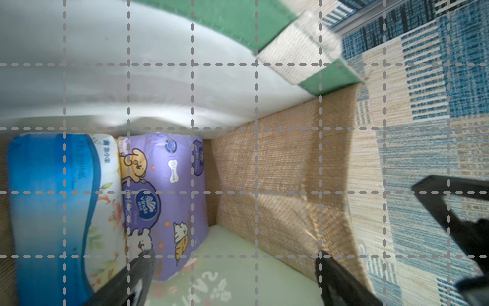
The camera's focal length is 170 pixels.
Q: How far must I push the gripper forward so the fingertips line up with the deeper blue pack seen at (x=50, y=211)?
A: 1 inch.
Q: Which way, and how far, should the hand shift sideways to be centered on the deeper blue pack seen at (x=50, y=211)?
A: Something like 5 inches to the left.
